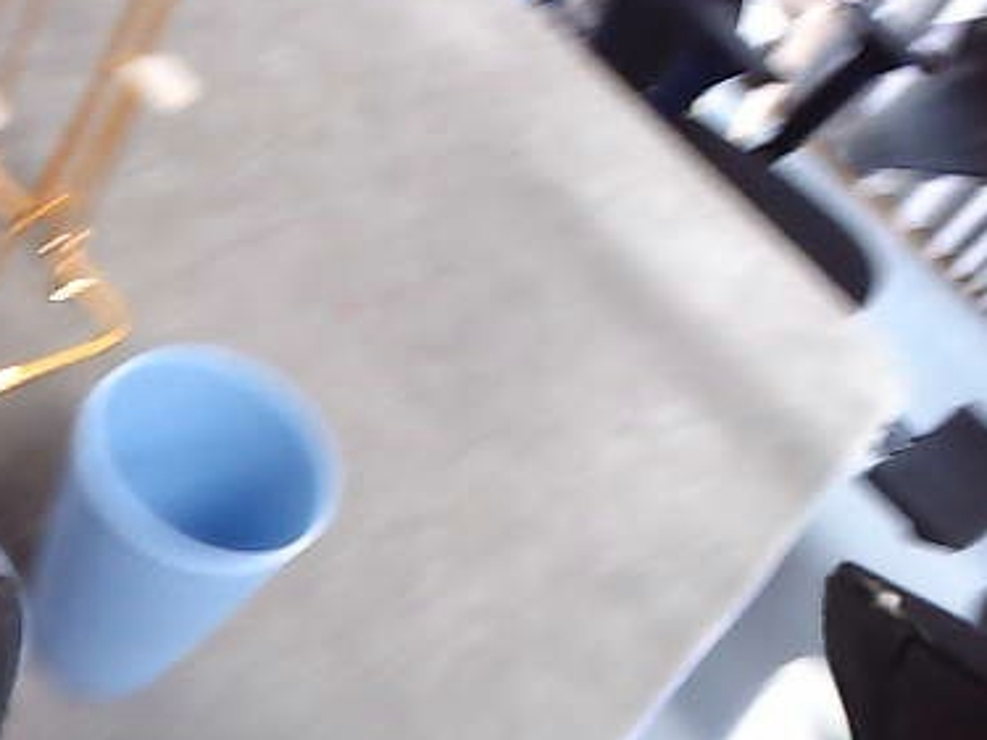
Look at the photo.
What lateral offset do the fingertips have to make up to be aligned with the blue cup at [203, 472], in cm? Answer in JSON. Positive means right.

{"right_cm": -7.9}

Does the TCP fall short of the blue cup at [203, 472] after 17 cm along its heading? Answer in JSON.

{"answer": true}

